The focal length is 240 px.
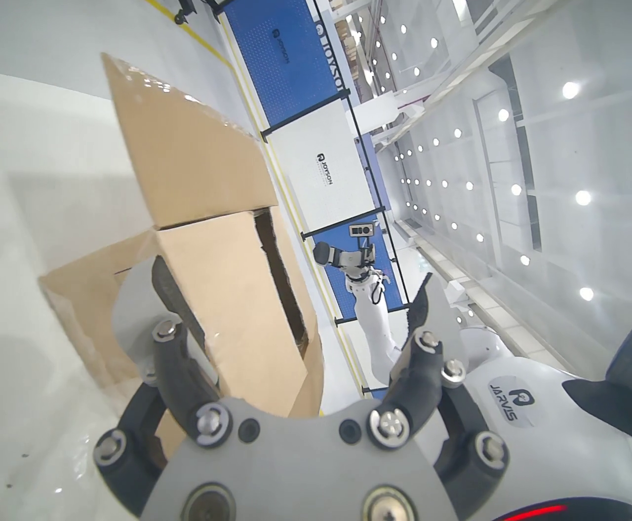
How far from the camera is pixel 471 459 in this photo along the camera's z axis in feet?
0.193

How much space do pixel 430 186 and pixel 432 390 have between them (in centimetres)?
780.5

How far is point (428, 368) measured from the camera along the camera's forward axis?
0.071m

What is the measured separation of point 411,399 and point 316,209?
3.063 metres

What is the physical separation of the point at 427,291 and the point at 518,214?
5995mm

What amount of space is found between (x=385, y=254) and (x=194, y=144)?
10.229ft

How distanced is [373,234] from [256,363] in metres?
0.480

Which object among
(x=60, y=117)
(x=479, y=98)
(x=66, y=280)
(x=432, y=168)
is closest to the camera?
(x=66, y=280)

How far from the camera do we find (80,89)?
2.981 feet

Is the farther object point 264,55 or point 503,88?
point 503,88

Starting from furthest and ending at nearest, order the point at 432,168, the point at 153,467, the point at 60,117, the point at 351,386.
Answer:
1. the point at 432,168
2. the point at 351,386
3. the point at 60,117
4. the point at 153,467

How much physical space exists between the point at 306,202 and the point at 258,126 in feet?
3.567

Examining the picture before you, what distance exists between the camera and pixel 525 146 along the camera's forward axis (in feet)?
12.322

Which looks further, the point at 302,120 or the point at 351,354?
the point at 351,354

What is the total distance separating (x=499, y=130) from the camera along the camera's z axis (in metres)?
4.119

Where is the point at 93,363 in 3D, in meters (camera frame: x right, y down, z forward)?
(-0.202, 0.096, 0.216)

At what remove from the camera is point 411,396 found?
0.064 m

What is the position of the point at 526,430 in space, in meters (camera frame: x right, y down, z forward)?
(0.321, 0.238, 0.305)

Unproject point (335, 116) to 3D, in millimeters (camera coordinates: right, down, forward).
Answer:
(377, -1677, 2621)

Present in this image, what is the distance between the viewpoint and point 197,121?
8.70 inches

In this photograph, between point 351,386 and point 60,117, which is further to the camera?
point 351,386

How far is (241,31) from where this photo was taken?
254.9cm

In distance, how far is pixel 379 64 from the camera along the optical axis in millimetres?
6031
